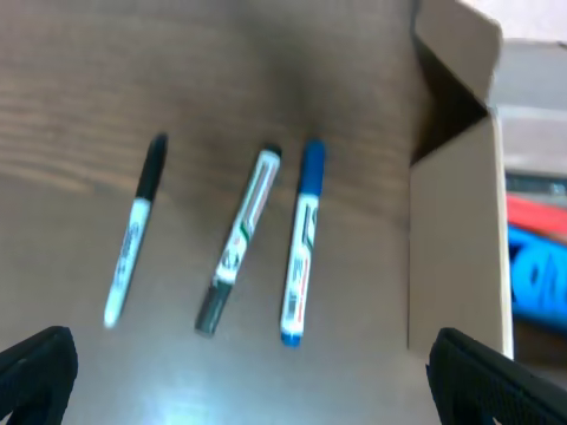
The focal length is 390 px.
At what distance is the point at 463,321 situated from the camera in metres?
0.207

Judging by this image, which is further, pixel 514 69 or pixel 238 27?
pixel 238 27

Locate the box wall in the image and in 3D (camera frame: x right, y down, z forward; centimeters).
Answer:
[454, 237], at (9.5, 1.4, 22.4)

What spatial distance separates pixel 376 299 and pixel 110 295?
185 millimetres

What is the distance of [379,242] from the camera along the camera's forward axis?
0.944 feet

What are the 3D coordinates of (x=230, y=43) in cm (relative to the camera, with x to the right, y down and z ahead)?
(-4.2, -13.5, 30.1)

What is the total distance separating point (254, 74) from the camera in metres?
0.299

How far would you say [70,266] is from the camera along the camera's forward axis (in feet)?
0.850

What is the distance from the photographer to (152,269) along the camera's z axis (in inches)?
10.45

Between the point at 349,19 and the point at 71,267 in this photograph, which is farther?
the point at 349,19

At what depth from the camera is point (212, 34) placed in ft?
0.986

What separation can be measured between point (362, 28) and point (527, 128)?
0.520 feet

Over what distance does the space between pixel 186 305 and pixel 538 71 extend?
25.8 cm

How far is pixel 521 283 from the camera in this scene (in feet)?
0.860

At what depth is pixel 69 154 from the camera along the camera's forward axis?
0.272 meters

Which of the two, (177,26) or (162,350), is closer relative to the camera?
(162,350)

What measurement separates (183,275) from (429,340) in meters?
0.165

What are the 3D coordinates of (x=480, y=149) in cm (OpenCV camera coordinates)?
(10.2, -3.3, 20.8)
